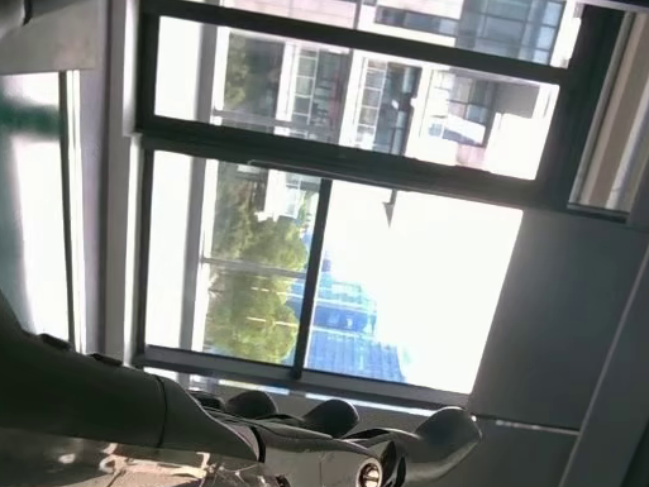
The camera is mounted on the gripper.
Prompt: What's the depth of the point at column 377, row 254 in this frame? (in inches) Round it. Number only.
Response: 90

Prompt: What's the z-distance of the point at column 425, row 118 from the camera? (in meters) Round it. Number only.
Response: 2.11

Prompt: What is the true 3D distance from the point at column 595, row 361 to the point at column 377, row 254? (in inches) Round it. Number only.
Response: 39

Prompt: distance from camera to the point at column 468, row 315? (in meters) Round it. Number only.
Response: 2.29

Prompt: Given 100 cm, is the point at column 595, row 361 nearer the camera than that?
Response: no

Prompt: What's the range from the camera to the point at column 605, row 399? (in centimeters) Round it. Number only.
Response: 201

